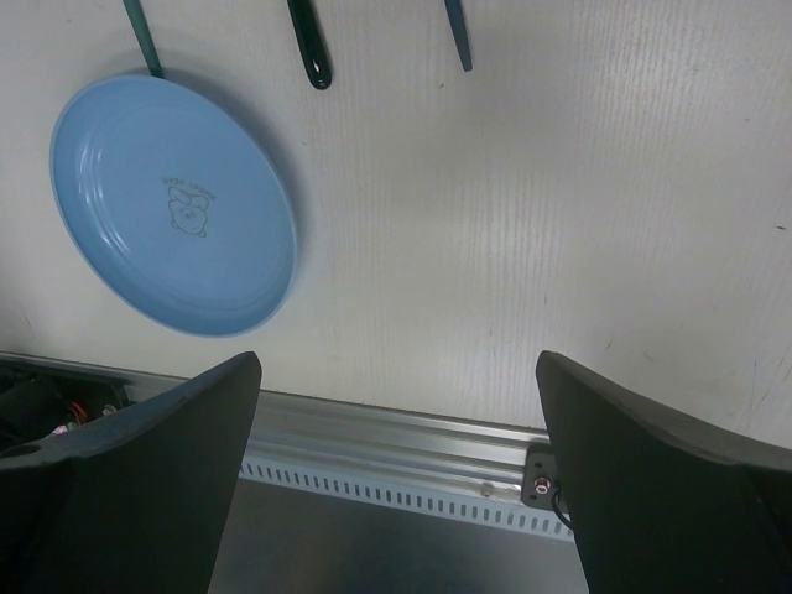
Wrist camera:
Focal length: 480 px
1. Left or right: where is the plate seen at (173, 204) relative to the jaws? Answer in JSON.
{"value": "left"}
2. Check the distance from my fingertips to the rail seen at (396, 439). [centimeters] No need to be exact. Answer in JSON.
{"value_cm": 31}
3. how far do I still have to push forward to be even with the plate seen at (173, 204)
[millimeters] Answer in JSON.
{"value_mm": 209}
